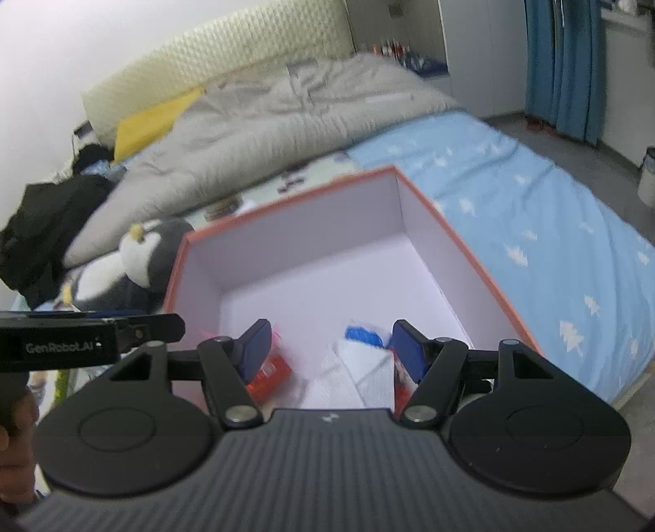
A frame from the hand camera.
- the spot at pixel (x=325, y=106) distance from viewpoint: 826 millimeters.
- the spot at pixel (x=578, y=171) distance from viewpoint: 1249 millimeters.
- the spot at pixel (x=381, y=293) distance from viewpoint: 385 millimeters.
